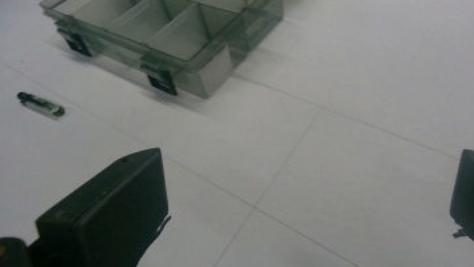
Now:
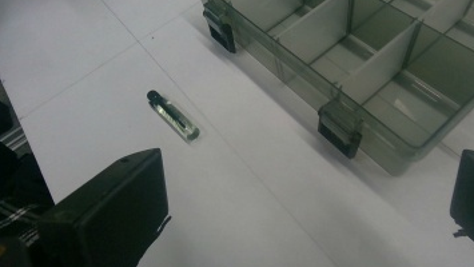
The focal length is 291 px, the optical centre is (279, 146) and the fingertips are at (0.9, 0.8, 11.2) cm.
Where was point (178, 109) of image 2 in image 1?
[45, 99]
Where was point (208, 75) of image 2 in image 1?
[71, 75]
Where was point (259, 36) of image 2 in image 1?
[97, 33]
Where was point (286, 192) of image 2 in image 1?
[133, 128]
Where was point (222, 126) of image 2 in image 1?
[83, 102]
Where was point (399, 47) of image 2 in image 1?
[192, 21]
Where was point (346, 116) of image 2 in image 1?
[152, 60]
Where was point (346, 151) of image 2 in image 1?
[169, 91]
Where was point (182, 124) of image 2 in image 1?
[48, 107]
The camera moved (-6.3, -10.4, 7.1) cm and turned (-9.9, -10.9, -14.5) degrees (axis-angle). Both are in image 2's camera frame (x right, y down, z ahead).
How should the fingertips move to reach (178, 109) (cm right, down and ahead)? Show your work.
Same point in image 1: (45, 99)
Lens distortion: small
With the camera's turn undone = (45, 99) rotated by (9.9, 10.9, 14.5) degrees = (138, 7)
Parallax in y = 7 - 109 = -102 px
Pixels from centre = 7 - 146 = -139 px
Depth = (focal length * move down - pixels from centre * move ahead) / parallax = (291 * (-10.4) - (-139) * 7.1) / (-102) = (-3026.4 - (-986.9)) / (-102) = -2039.5 / (-102) = 20.0 cm
Right of the camera = (x - centre x) * depth / focal length = (178 - 279) * 20.0 / 291 = -6.9 cm
Down from the camera = (y - centre y) * depth / focal length = (109 - 146) * 20.0 / 291 = -2.5 cm
Offset = (right, down, depth) - fingertips = (-6.9, -2.5, 20.0) - (0.9, 0.8, 11.2) = (-7.8, -3.3, 8.8) cm
Would the fingertips close on that exact spot? no
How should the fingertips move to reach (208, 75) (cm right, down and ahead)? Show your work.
Same point in image 1: (71, 75)
Lens distortion: small
With the camera's turn undone = (71, 75) rotated by (9.9, 10.9, 14.5) degrees = (163, -13)
Parallax in y = -13 - 75 = -88 px
Pixels from centre = -13 - 146 = -159 px
Depth = (focal length * move down - pixels from centre * move ahead) / parallax = (291 * (-10.4) - (-159) * 7.1) / (-88) = (-3026.4 - (-1128.9)) / (-88) = -1897.5 / (-88) = 21.6 cm
Right of the camera = (x - centre x) * depth / focal length = (208 - 279) * 21.6 / 291 = -5.3 cm
Down from the camera = (y - centre y) * depth / focal length = (75 - 146) * 21.6 / 291 = -5.3 cm
Offset = (right, down, depth) - fingertips = (-5.3, -5.3, 21.6) - (0.9, 0.8, 11.2) = (-6.2, -6.1, 10.4) cm
Would the fingertips close on that exact spot? no
